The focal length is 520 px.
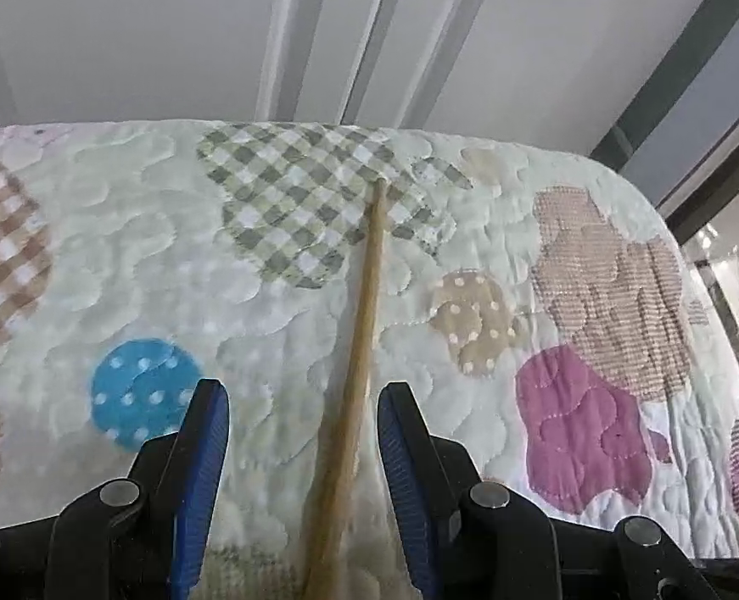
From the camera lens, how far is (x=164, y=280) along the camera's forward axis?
7.53 inches

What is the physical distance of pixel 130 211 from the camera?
200mm

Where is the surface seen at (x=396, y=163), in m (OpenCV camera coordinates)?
(0.014, -0.067, 0.253)

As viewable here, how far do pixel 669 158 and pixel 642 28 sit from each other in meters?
0.220

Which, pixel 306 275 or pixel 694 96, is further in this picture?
pixel 694 96

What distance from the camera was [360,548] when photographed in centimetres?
16.7

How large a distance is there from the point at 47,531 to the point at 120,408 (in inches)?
4.01

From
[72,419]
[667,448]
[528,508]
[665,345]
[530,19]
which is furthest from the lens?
[530,19]

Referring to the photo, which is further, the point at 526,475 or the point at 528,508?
the point at 526,475

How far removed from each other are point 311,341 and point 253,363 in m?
0.024

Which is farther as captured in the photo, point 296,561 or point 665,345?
point 665,345

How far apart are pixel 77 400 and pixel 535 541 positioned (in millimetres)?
155

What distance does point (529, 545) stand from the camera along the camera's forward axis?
0.071m

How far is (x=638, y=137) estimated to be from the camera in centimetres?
71.5

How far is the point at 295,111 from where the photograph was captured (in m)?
0.523

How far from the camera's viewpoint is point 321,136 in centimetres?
24.8

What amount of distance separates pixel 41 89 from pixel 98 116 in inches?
2.62

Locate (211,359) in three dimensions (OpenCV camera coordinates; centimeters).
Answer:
(-5.7, 2.2, 18.4)

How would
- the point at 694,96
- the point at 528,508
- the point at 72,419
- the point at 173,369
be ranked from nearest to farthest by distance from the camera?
the point at 528,508 < the point at 72,419 < the point at 173,369 < the point at 694,96

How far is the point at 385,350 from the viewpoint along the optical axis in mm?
207

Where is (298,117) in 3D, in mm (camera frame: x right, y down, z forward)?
(-73, -195, 532)

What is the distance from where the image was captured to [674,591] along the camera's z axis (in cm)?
6.2

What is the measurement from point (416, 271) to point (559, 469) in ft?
0.350
